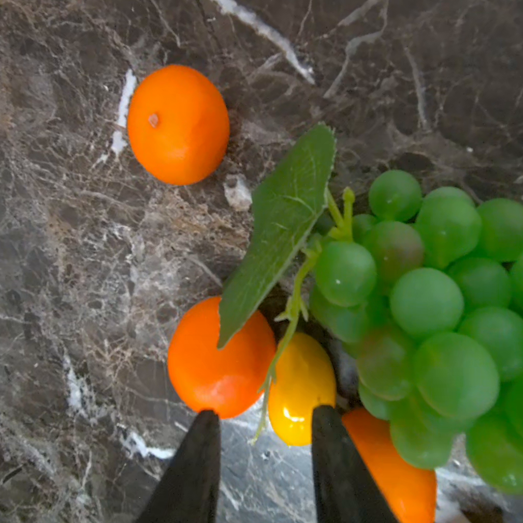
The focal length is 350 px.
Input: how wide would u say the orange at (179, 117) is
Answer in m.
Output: roughly 0.041 meters
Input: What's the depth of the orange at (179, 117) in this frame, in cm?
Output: It's 13.2 centimeters away.
